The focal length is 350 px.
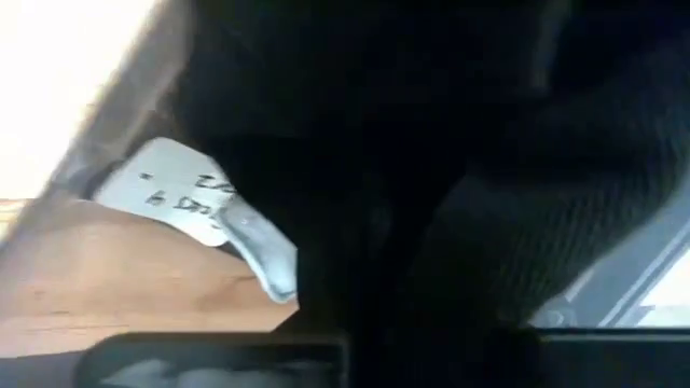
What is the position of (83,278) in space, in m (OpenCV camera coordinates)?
(-0.122, 0.038, 0.156)

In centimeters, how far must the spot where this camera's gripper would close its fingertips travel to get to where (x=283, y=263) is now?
5.0

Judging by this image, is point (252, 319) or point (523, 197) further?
point (252, 319)

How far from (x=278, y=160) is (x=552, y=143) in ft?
0.290

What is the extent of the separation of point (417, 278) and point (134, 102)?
105 mm

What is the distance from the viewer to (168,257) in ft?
0.516

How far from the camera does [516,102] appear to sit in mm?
110

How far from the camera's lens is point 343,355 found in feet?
0.117

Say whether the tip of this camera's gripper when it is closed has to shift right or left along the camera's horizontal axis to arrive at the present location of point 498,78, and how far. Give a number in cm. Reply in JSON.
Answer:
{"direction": "right", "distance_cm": 3.7}

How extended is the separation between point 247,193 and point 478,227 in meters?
0.081

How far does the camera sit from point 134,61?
107mm

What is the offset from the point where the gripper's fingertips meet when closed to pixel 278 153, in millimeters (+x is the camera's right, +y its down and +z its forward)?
(-37, -33, 17)

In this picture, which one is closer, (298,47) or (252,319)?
(298,47)

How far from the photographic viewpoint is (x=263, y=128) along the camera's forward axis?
12.3 cm

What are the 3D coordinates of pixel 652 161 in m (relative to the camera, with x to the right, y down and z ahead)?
(0.080, -0.009, 0.092)

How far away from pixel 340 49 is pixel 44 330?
196 mm

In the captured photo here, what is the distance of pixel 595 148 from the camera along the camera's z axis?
0.316 ft

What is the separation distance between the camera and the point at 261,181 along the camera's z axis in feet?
0.419

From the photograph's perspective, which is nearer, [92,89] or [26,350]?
[92,89]

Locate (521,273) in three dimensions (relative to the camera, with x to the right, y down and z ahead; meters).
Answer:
(0.040, 0.019, 0.083)

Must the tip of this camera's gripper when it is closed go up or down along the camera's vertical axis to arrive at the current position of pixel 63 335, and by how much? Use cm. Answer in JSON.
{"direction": "down", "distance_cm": 5.3}

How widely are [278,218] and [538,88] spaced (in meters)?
0.095

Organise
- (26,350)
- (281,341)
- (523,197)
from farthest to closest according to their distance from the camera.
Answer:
(26,350), (523,197), (281,341)

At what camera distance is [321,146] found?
125mm

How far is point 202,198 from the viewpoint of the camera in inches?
5.24

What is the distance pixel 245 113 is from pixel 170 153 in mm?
31

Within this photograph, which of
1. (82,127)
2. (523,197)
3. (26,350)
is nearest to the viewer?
(523,197)
